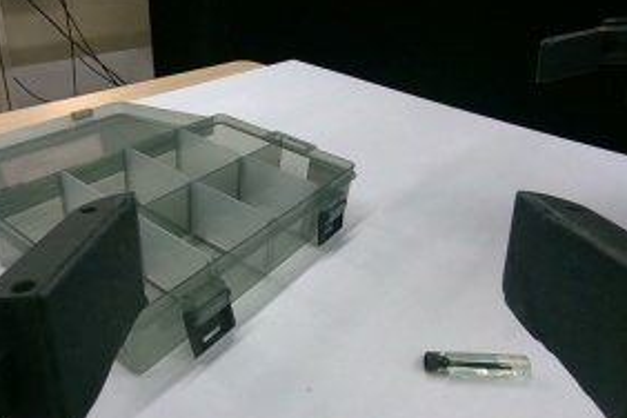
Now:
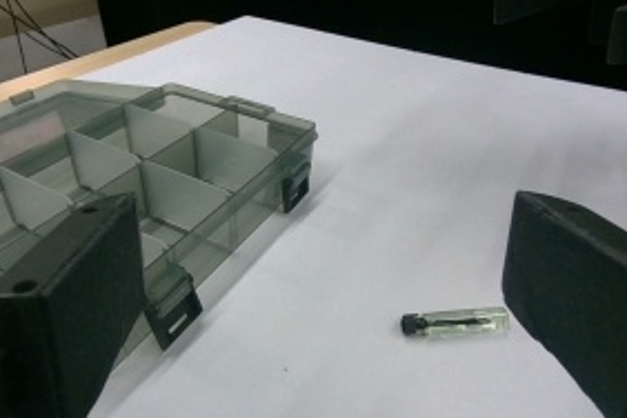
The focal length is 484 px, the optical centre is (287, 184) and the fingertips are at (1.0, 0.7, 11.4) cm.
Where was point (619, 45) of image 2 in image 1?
out of view
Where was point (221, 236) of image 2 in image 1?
[256, 259]
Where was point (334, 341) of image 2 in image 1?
[358, 368]
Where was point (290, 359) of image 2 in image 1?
[314, 380]
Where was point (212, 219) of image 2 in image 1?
[250, 241]
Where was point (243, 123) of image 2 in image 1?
[286, 157]
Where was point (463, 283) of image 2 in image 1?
[487, 329]
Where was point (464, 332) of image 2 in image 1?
[485, 375]
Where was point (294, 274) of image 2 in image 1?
[324, 302]
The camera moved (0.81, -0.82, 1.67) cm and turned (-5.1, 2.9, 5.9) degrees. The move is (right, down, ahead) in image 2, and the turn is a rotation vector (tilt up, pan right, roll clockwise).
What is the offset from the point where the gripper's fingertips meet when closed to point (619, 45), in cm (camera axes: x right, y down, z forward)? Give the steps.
In image 1: out of view, so can't triangulate
Estimated depth ≈ 19.3 cm
Right of the camera ≈ 13.4 cm
Down from the camera ≈ -5.6 cm
From the fingertips = (right, down, depth) - fingertips = (13.4, -5.6, 19.3) - (1.0, 0.7, 11.4) = (12.4, -6.3, 7.9) cm
Between the fingers? no
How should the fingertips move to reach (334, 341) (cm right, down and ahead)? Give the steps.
In image 1: (358, 368)
Lens distortion: small
Without the rotation = (358, 368) rotated by (5.1, -2.9, -5.9) degrees = (347, 313)
Shift in y = 313 - 341 = -28 px
Pixels from centre = 313 - 184 = 129 px
Depth = (focal length * move down - pixels from centre * move ahead) / shift = (484 * (-0.82) - 129 * 1.67) / (-28) = (-396.88 - 215.43) / (-28) = -612.31 / (-28) = 21.9 cm
Right of the camera = (x - centre x) * depth / focal length = (334 - 287) * 21.9 / 484 = 2.1 cm
Down from the camera = (y - centre y) * depth / focal length = (341 - 184) * 21.9 / 484 = 7.1 cm
From the fingertips = (right, down, depth) - fingertips = (2.1, 7.1, 21.9) - (1.0, 0.7, 11.4) = (1.1, 6.4, 10.5) cm
Between the fingers? no
